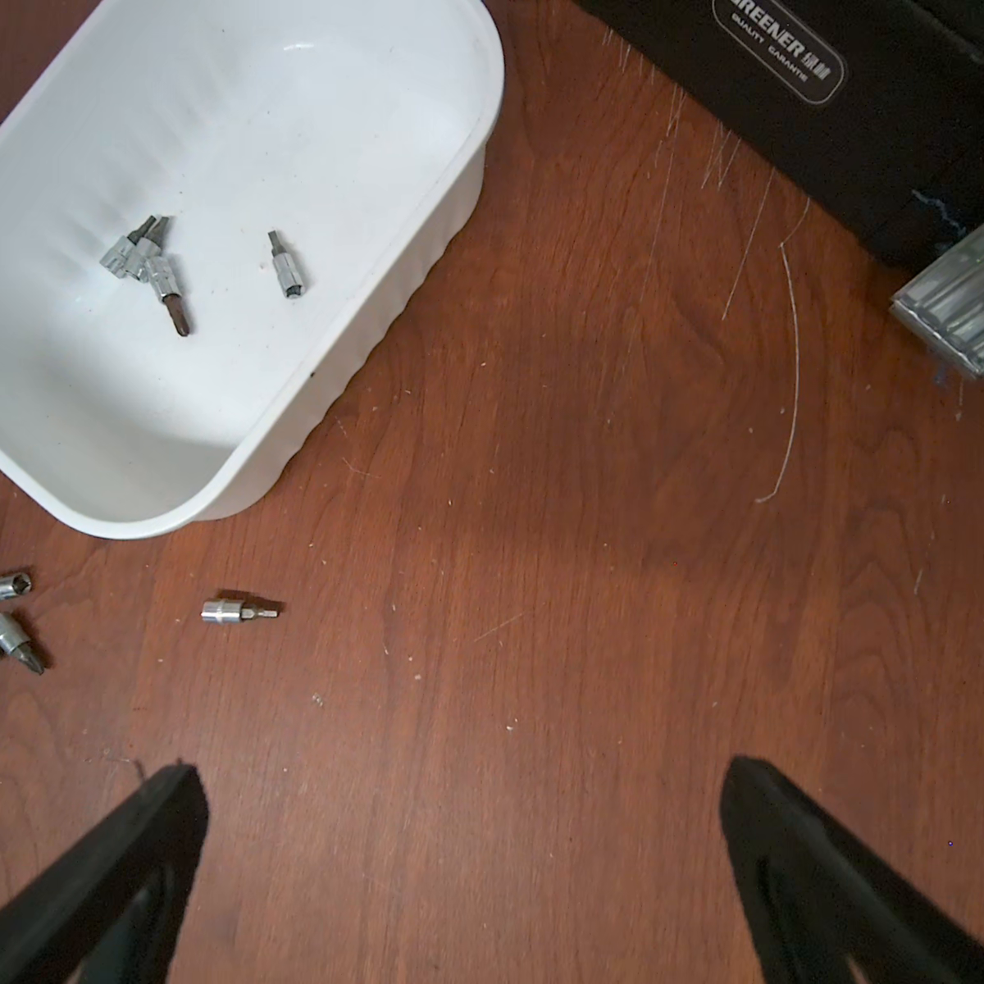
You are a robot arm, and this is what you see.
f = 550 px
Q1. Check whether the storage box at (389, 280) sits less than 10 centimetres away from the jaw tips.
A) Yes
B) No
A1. B) No

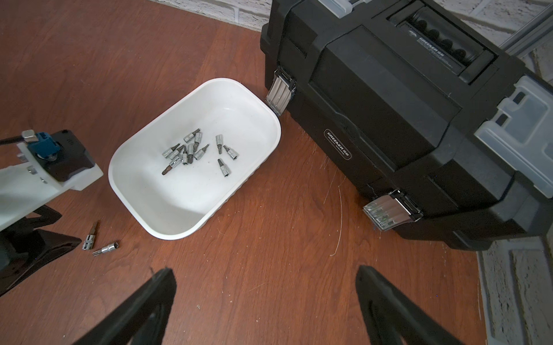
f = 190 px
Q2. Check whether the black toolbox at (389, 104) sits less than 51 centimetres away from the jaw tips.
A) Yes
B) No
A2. A) Yes

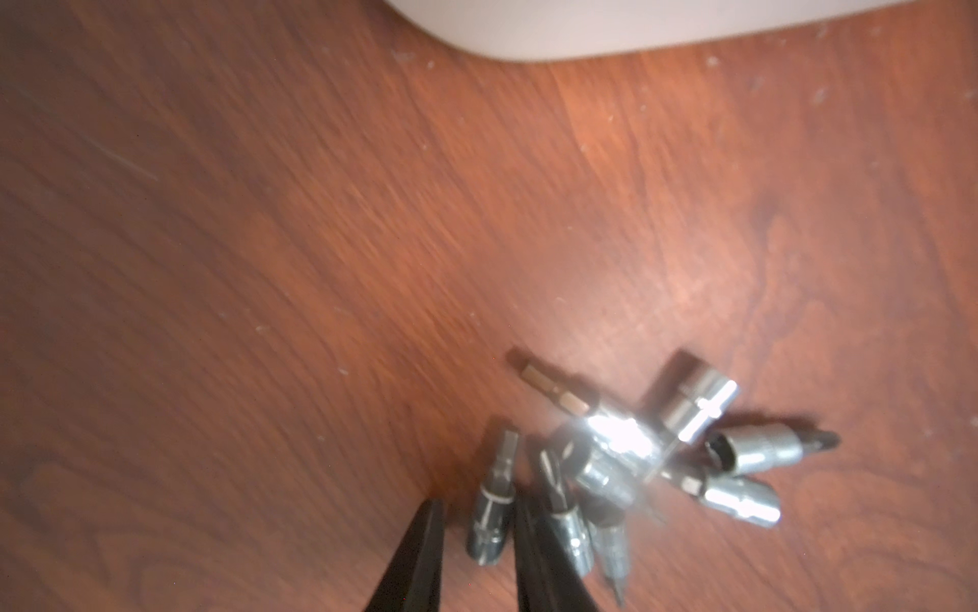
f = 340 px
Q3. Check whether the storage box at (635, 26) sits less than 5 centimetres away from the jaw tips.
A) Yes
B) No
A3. B) No

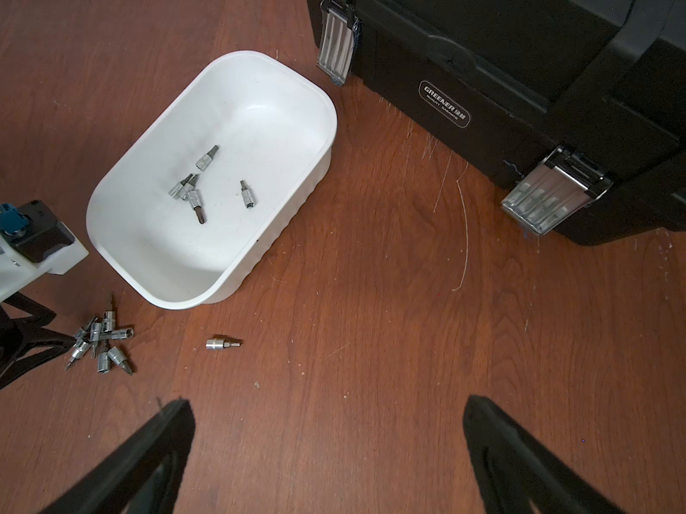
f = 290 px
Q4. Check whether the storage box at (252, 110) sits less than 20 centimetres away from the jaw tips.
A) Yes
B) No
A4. B) No

